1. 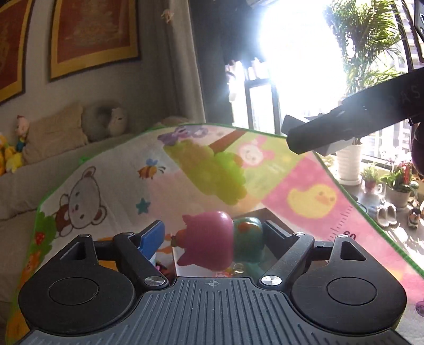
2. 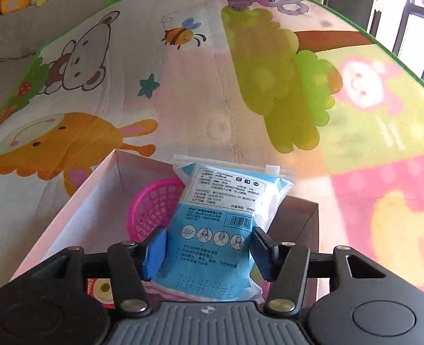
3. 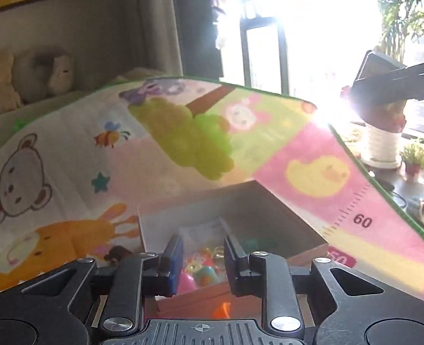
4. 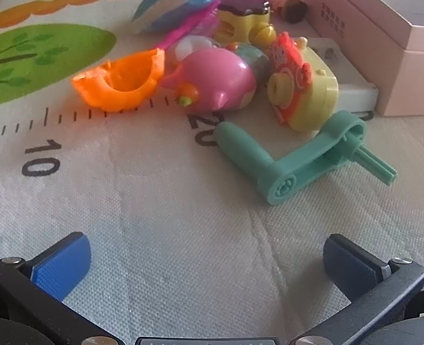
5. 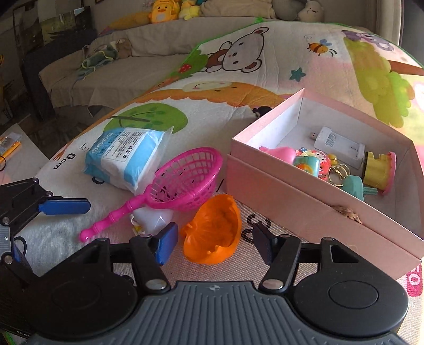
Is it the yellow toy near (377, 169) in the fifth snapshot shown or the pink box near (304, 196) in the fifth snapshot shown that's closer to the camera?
The pink box
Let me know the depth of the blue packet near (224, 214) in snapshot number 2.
13.6 cm
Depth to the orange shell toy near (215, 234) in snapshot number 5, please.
13.5 cm
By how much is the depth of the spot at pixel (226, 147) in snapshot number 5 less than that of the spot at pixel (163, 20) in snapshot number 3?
60.1 cm
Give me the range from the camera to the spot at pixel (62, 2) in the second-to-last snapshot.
35.6 cm
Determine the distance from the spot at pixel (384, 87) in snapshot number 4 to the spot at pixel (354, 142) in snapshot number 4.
7.0 cm
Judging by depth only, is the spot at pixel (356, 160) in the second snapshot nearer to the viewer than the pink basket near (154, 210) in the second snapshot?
No
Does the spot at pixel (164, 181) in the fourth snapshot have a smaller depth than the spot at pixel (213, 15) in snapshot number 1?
Yes
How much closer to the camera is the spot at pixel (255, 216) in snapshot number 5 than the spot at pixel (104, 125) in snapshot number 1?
89.2 cm
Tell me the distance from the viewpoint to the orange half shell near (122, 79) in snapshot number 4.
22.0 cm
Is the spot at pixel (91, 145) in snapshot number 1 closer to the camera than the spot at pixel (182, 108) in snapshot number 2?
No
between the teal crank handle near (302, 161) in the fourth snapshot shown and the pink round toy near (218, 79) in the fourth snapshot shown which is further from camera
The pink round toy
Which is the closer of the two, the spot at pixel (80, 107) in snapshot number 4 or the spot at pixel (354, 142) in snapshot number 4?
The spot at pixel (354, 142) in snapshot number 4
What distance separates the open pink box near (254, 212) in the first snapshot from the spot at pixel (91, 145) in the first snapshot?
105.0 cm
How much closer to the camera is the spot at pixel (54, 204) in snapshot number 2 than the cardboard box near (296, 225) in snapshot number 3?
11.1 cm
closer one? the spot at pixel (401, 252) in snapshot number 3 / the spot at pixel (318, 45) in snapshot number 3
The spot at pixel (401, 252) in snapshot number 3
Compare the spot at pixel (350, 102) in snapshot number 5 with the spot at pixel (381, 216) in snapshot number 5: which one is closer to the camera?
The spot at pixel (381, 216) in snapshot number 5
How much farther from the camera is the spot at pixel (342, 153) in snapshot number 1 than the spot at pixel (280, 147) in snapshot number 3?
95.0 cm
